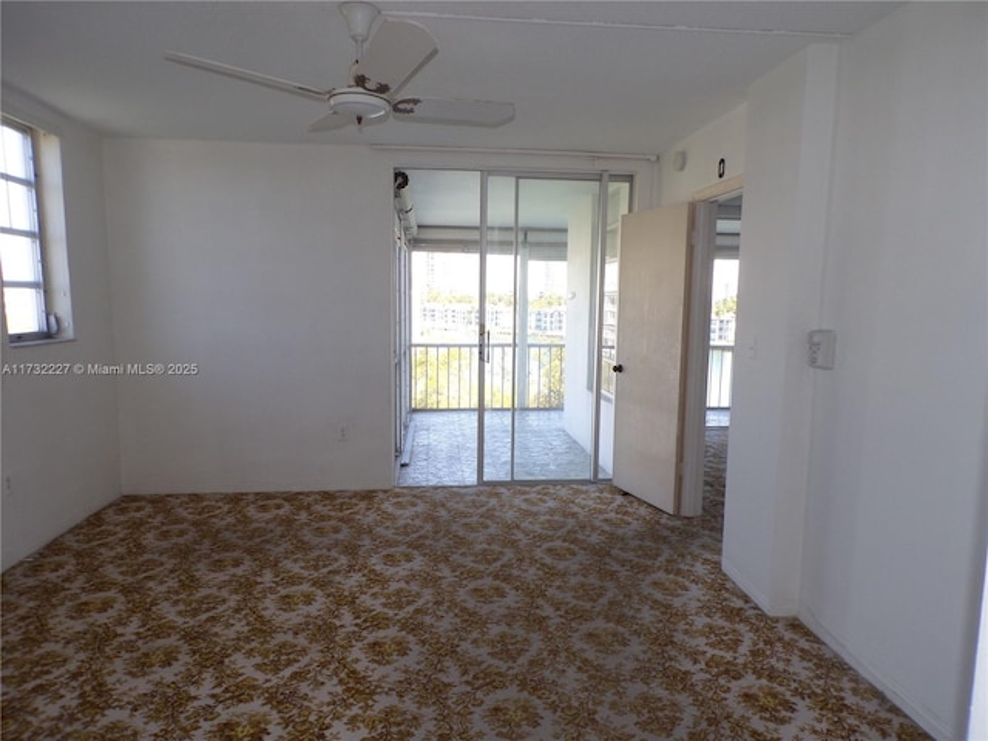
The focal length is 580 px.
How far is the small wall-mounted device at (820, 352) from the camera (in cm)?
252.7
